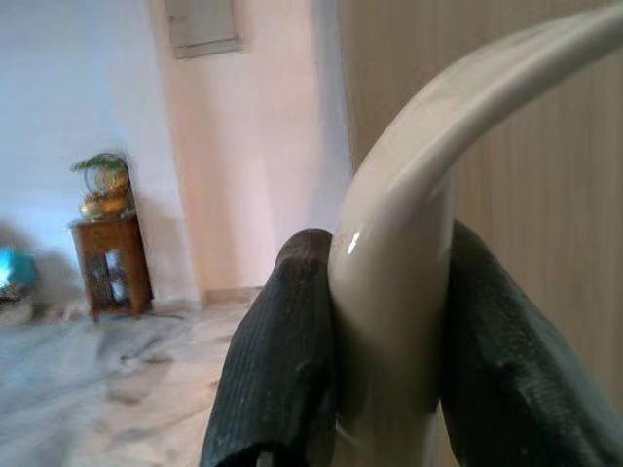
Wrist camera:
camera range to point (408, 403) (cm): 7.0
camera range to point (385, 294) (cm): 6.1
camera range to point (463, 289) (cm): 6.2
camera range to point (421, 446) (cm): 7.7
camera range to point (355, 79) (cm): 57.8
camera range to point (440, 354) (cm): 6.8
